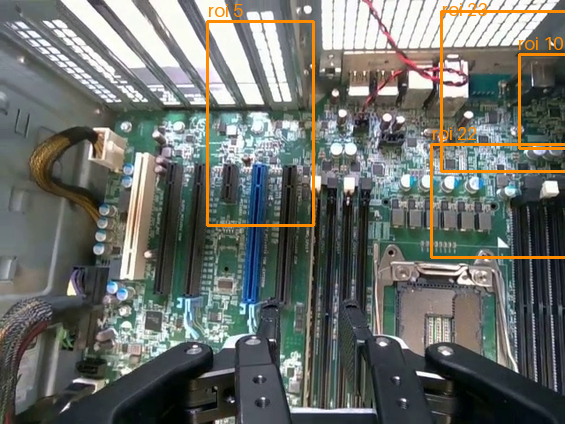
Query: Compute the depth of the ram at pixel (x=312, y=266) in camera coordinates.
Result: about 22 cm
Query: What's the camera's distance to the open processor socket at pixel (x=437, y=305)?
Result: about 21 cm
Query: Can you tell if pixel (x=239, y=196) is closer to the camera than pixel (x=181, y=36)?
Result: nope
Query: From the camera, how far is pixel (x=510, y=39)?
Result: about 19 cm
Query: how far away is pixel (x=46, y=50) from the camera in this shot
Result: about 19 cm
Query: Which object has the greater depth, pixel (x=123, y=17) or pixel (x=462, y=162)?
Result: pixel (x=462, y=162)
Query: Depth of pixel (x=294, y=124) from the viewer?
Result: about 24 cm
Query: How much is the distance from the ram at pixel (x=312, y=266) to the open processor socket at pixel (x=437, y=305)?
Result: about 8 cm
